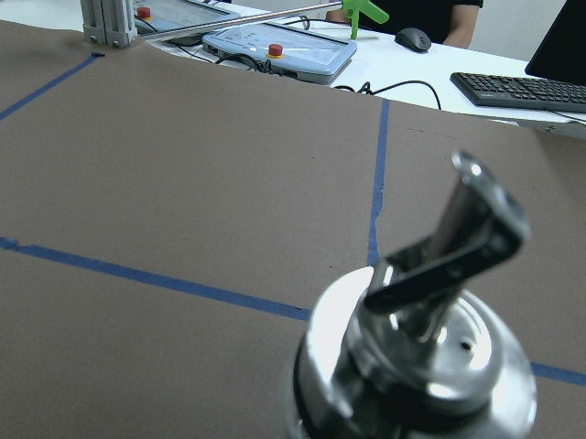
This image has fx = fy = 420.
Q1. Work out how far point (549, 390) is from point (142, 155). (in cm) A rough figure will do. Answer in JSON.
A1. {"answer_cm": 39}

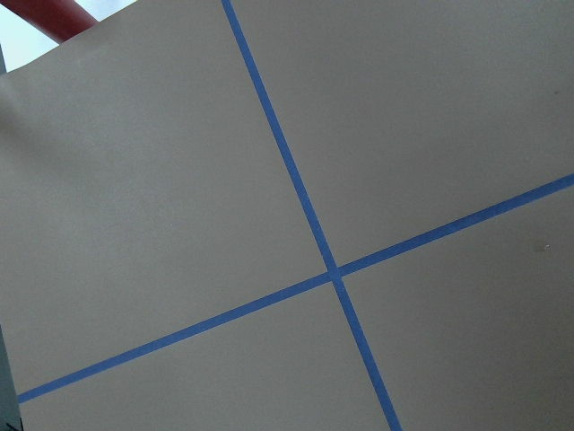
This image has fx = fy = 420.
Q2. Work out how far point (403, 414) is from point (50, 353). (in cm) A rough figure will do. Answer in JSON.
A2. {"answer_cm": 39}

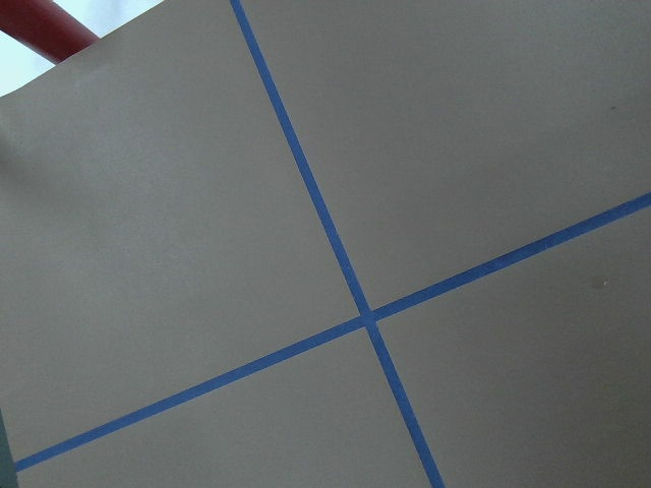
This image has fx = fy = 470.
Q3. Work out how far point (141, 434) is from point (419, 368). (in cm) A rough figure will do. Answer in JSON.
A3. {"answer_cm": 27}

